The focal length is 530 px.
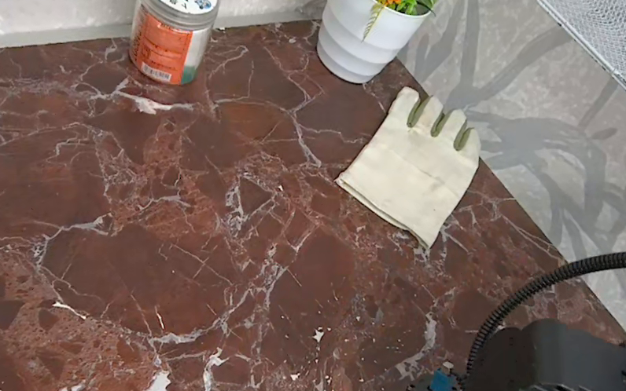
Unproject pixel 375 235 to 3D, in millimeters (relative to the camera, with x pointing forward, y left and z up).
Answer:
(604, -67, -46)

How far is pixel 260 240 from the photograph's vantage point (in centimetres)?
52.8

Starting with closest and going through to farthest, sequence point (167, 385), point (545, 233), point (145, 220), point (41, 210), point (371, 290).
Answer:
1. point (167, 385)
2. point (41, 210)
3. point (145, 220)
4. point (371, 290)
5. point (545, 233)

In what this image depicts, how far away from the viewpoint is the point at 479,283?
2.070 ft

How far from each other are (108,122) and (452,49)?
54.9 centimetres

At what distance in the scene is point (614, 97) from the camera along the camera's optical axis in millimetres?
728

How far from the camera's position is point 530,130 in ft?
2.64

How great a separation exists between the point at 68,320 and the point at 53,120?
0.20m

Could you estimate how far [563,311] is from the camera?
2.200 feet

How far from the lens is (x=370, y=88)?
77.8 cm

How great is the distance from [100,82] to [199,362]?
0.31m

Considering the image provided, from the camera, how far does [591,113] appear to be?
749mm

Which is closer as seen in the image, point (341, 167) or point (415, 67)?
point (341, 167)

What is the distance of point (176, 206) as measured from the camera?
508 millimetres

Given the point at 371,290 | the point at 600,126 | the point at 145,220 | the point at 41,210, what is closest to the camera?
the point at 41,210

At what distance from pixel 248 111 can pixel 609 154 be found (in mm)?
474

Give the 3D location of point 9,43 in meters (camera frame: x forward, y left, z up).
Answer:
(0.545, 0.319, 0.147)

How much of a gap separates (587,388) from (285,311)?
10.85 inches

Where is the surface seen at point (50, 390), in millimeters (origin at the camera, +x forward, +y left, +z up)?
(358, 193, -134)

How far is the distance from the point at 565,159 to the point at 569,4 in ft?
0.66

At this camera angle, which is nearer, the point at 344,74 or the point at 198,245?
the point at 198,245

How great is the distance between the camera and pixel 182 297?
0.45 metres

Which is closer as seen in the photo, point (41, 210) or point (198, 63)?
point (41, 210)
